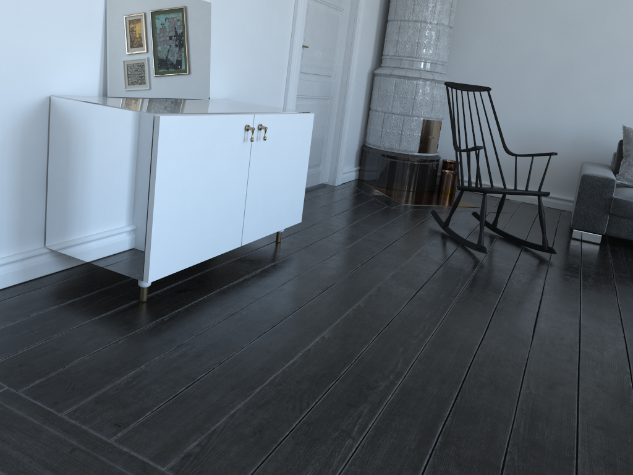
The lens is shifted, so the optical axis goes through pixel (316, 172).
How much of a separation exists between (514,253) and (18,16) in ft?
9.53

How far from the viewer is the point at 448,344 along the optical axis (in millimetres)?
2052

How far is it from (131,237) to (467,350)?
131 cm

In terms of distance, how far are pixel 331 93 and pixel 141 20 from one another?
7.59 feet

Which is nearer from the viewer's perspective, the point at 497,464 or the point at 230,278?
the point at 497,464

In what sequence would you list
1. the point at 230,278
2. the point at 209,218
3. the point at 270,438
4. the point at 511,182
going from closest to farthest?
the point at 270,438
the point at 209,218
the point at 230,278
the point at 511,182

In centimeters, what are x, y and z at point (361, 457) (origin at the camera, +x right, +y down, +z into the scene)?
(12, 72, 138)

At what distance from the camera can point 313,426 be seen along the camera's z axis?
148 centimetres

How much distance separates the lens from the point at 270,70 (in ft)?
11.6

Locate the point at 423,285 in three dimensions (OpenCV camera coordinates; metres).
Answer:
(0.52, 0.55, 2.65)

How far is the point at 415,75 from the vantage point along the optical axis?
15.8 feet

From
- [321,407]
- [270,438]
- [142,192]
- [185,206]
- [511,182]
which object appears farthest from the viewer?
[511,182]

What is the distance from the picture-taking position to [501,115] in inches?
203

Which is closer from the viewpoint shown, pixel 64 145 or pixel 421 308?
pixel 64 145

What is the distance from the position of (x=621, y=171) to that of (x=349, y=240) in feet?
7.86

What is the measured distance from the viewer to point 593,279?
3.06 metres

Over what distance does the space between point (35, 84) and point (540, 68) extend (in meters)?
4.30

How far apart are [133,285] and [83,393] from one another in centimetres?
76

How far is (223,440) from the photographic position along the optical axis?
4.52 ft

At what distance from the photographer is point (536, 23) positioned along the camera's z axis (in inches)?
195

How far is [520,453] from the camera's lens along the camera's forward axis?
1475 millimetres

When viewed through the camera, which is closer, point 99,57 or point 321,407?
point 321,407

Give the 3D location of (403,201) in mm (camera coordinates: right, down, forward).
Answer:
(715, 242, 4484)
